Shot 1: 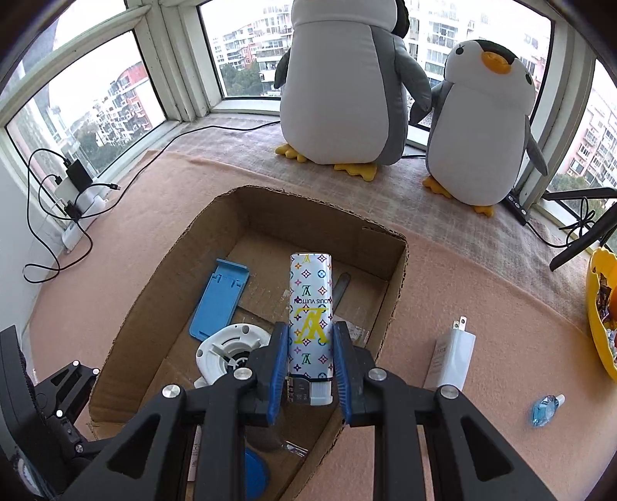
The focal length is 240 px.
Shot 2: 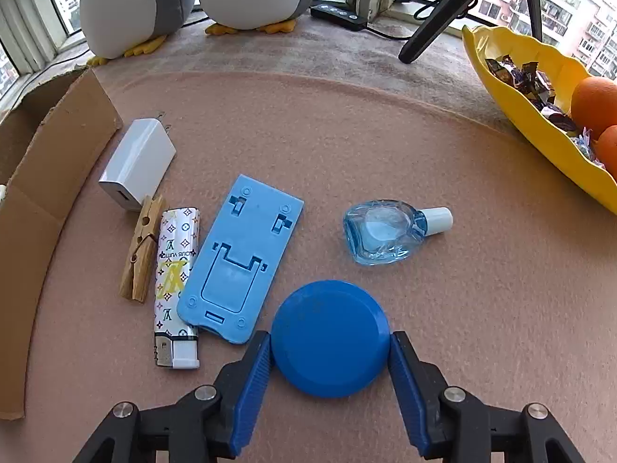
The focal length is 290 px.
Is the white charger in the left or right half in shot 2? left
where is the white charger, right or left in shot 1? right
